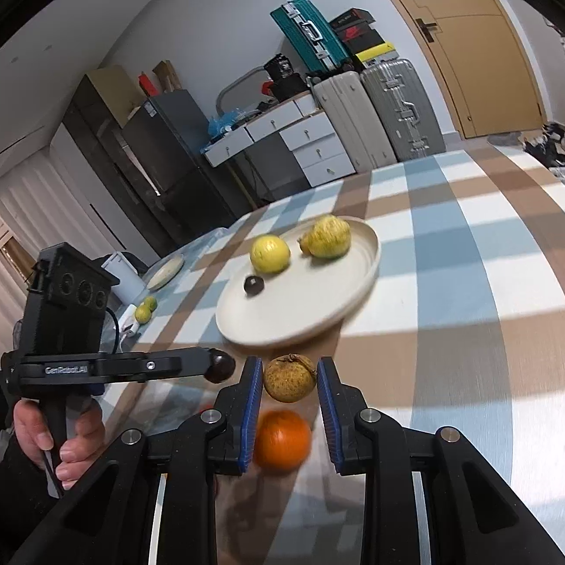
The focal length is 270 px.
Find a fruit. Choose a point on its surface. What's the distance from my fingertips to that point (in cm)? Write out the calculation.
Where the fingertips would meet: at (290, 373), depth ≈ 12.9 cm
Fruit: at (289, 375), depth ≈ 12.1 cm
Forward = object depth - fingertip depth = 12.1 - 12.9 = -0.8 cm
Right of the fingertips ≈ -0.1 cm
Down from the fingertips ≈ -0.1 cm
Total distance = √(forward² + right² + down²) = √((-0.8)² + (-0.1)² + (-0.1)²) = 0.8 cm
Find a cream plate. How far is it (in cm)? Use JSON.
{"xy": [301, 300], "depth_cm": 28.2}
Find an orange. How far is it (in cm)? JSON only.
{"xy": [284, 436], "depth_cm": 14.0}
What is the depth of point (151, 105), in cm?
151.3
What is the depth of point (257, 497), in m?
0.146
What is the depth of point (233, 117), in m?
1.832
